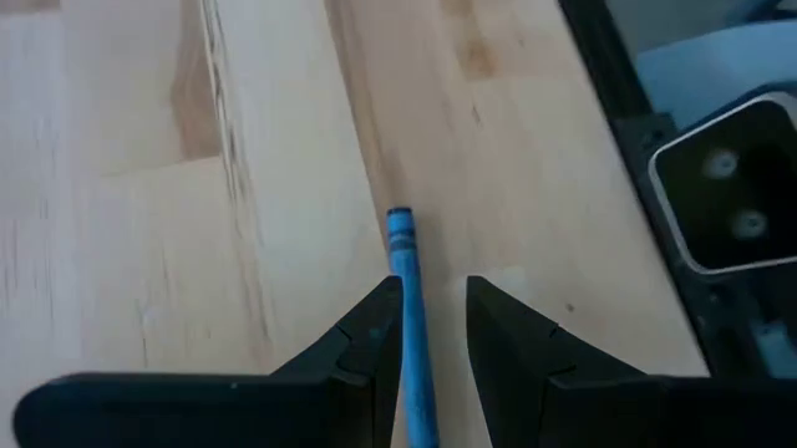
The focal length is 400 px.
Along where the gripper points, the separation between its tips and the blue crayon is 1.4 centimetres.
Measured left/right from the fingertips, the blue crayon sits 0.9 centimetres left.
